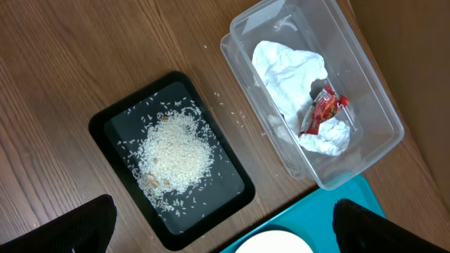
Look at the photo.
Prompt: Lateral offset, tool tip to the black tray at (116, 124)?
Response: left by 20 cm

Prompt: What forward distance along the tool axis separates the fingertips from the black tray?
Response: 30 cm

